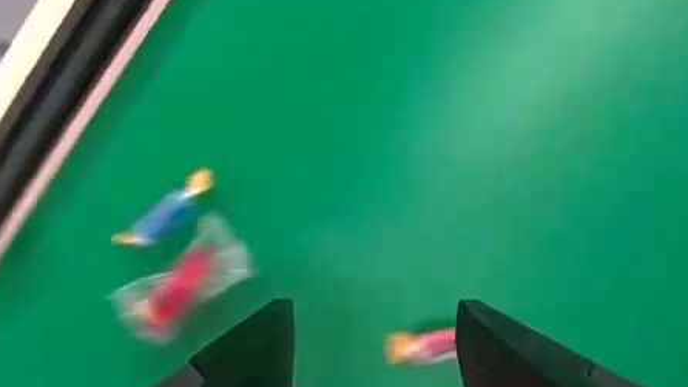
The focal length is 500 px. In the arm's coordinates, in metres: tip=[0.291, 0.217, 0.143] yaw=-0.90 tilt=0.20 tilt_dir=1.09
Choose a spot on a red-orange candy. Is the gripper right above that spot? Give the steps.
Red-orange candy: at (421, 347)
Spot straight below the gripper: (381, 227)
Gap right in the image ≈ 0.022 m
Gap up in the image ≈ -0.064 m
Image right, in the arm's axes = (cos(yaw), sin(yaw)) = (cos(-0.90), sin(-0.90)) = (0.622, -0.783)
Image up, in the arm's axes = (-sin(yaw), cos(yaw)) = (0.783, 0.622)
Move = gap right × image right + gap up × image up = 0.022 × (0.622, -0.783) + (-0.064) × (0.783, 0.622) = (-0.036, -0.057) m
New position = tip + move = (0.291, 0.217) + (-0.036, -0.057) = (0.255, 0.160) m
Length of the move = √((-0.036)² + (-0.057)²) = 0.067 m
Lined up (within 0.02 m)? 0.067 ≥ 0.02, so no
